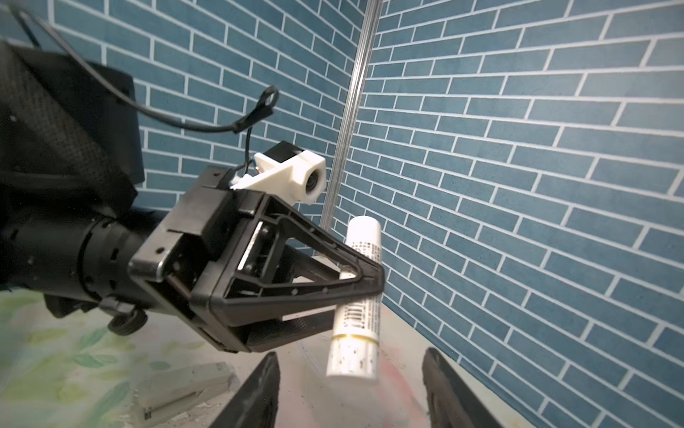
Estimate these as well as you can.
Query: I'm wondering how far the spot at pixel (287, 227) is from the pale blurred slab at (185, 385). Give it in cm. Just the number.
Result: 30.9
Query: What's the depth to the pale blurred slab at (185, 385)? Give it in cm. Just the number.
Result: 30.8
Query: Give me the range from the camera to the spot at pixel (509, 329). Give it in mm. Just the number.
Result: 499
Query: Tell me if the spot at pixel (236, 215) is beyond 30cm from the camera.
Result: no
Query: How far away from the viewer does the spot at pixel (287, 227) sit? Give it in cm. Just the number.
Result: 13.8
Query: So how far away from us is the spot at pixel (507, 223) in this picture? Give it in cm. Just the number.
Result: 50.3
